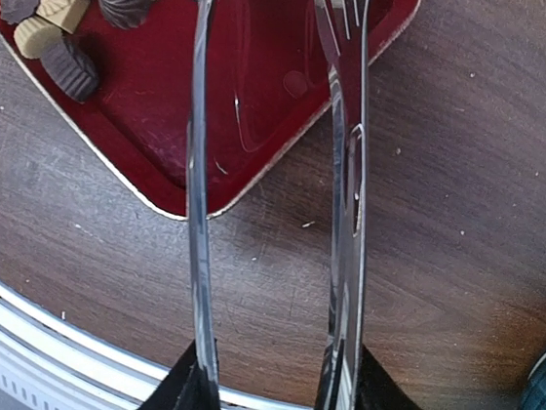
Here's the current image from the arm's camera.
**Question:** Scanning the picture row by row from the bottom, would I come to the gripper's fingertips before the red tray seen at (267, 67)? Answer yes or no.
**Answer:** Yes.

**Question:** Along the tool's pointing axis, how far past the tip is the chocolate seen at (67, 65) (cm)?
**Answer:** The chocolate seen at (67, 65) is 7.2 cm ahead.

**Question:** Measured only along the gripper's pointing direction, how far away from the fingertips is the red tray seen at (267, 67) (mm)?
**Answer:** 93 mm ahead.

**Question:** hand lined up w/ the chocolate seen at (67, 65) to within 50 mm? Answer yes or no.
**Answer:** No

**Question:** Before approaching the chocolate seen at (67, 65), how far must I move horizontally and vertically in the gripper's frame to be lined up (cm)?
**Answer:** Shift 9.5 cm left and 8.1 cm up.

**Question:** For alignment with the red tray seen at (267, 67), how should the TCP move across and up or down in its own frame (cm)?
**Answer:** Move the gripper 0.4 cm left and 7.2 cm up.

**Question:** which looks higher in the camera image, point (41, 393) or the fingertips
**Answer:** In the camera image, the fingertips appear higher than point (41, 393).

